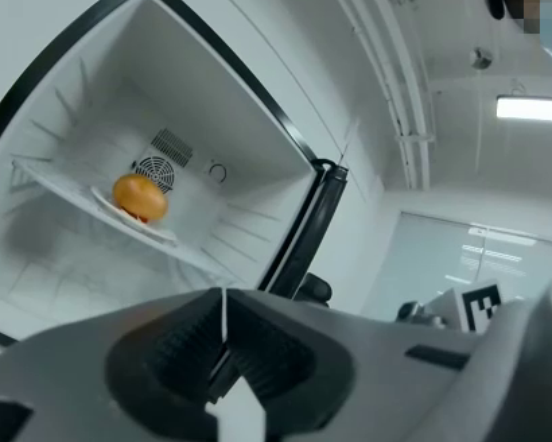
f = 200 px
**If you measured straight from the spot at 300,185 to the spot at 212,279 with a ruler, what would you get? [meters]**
0.243m

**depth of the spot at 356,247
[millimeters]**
2504mm

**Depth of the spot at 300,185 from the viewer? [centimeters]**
37.0cm

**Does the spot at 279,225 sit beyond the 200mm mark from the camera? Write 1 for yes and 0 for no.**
1

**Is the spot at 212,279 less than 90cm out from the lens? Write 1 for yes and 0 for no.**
1

